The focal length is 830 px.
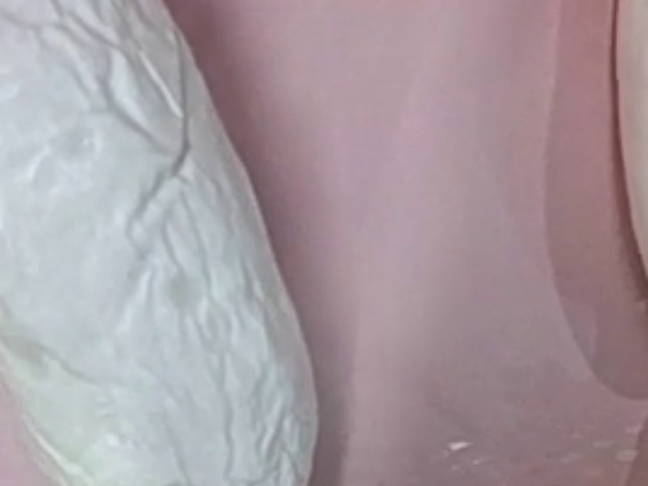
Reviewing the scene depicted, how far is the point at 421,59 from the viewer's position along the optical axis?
16.5 centimetres

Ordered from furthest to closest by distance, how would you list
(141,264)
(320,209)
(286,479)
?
(320,209), (286,479), (141,264)

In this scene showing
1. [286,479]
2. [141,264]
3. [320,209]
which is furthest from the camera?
[320,209]

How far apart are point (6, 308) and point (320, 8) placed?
0.08 meters

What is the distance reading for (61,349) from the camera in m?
0.11

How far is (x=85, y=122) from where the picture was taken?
0.10 metres

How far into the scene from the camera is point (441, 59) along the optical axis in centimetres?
16.6

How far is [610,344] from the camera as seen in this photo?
0.20m

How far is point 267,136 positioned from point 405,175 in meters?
0.03

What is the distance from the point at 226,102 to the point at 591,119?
0.08m

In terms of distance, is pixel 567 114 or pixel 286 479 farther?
pixel 567 114

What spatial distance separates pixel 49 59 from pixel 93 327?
36mm

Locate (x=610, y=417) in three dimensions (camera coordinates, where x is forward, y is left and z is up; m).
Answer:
(0.209, -0.077, -0.046)

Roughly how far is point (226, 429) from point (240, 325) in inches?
0.64

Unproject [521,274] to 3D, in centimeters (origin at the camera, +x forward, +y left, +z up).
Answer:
(18.7, -4.5, -0.7)

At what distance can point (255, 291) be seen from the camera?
122 millimetres

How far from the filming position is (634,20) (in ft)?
0.50

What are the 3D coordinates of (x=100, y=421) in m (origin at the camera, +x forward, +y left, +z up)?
(0.114, 0.032, -0.026)

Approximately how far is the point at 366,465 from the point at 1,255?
0.370ft

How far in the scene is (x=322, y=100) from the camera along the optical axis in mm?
161

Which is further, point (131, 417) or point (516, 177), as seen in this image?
point (516, 177)

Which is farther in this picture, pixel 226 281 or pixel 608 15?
pixel 608 15

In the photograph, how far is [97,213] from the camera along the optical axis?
106 mm
